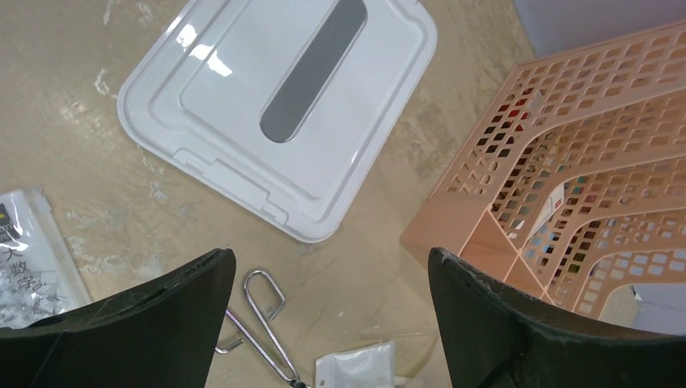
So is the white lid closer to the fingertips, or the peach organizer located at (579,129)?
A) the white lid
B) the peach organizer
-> A) the white lid
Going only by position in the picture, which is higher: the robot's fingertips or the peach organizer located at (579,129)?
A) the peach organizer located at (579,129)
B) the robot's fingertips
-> A) the peach organizer located at (579,129)
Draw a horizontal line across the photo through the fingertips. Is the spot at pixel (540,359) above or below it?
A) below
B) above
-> A) below
